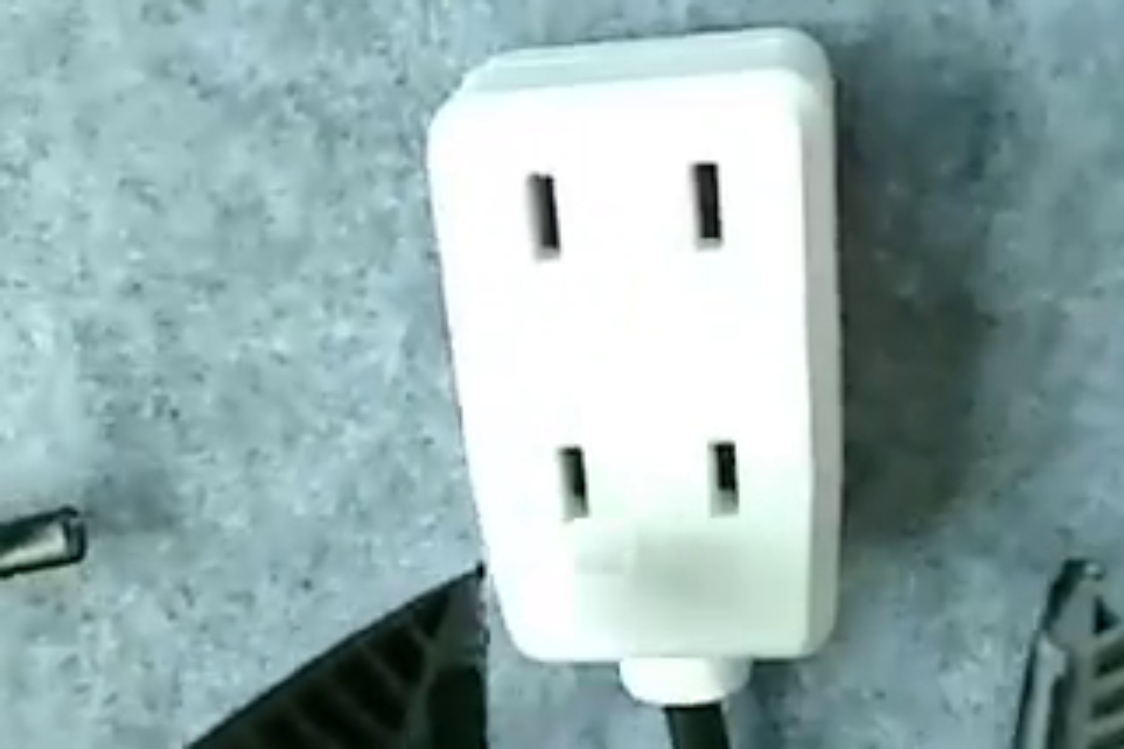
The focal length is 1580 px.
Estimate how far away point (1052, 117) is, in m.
0.13
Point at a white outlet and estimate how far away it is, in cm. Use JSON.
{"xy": [635, 355], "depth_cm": 12.2}
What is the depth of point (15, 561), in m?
0.16
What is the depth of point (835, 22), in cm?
12.8
